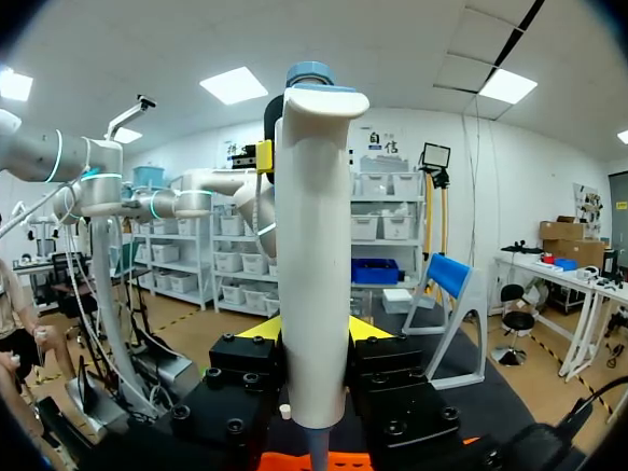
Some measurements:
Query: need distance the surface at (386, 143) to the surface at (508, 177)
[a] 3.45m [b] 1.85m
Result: [b]
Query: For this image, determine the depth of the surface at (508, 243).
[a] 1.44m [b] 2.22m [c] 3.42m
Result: [b]
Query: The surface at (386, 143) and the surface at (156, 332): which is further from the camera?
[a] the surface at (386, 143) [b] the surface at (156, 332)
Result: [a]
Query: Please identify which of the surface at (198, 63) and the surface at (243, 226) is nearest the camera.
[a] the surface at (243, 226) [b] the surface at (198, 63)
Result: [b]
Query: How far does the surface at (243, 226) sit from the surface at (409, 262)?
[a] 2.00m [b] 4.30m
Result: [a]
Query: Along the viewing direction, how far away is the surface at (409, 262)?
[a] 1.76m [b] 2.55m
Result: [b]
